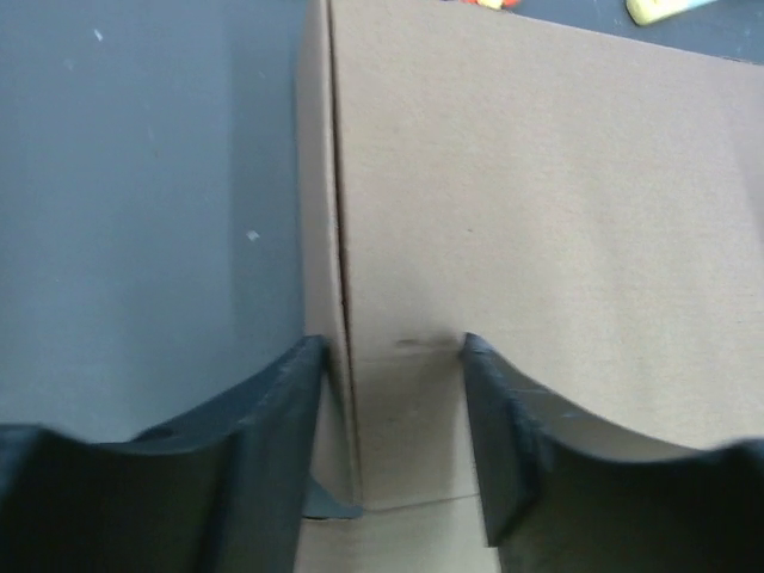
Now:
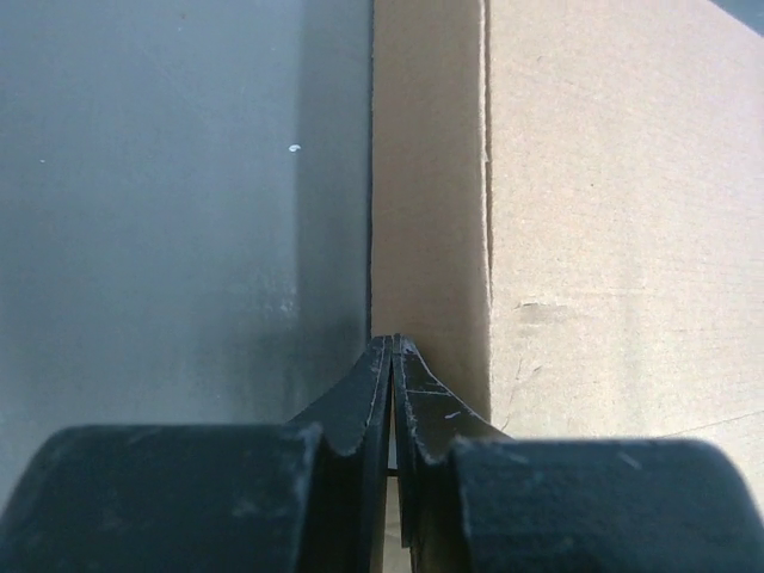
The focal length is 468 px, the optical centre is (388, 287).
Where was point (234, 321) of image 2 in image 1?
[212, 382]
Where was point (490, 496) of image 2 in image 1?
on the gripper
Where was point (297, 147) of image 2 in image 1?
[254, 234]
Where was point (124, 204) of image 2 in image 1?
[117, 298]
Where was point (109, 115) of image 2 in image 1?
[104, 233]
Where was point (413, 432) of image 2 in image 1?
on the gripper
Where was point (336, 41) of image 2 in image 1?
[285, 140]
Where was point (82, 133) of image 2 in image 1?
[85, 250]
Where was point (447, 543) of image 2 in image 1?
on the gripper
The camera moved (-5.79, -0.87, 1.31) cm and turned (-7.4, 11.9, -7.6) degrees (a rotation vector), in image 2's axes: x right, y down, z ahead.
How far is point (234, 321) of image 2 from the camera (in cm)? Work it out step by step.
In image 1: (212, 382)
Lens distortion: small
With the camera's turn undone = (212, 382) rotated by (7.4, -11.9, 7.6) degrees = (85, 294)
Parallax in x = 85 - 234 = -149 px
Pixels from centre = 85 - 388 = -303 px
Depth = (focal length × move right - pixels from centre × move ahead) / parallax = (468 × (-5.79) - (-303) × 1.31) / (-149) = (-2709.72 - (-396.93)) / (-149) = -2312.79 / (-149) = 15.5 cm
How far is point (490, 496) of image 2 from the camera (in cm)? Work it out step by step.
In image 1: it moves with the camera, so can't triangulate
Depth by eye ≈ 3.1 cm
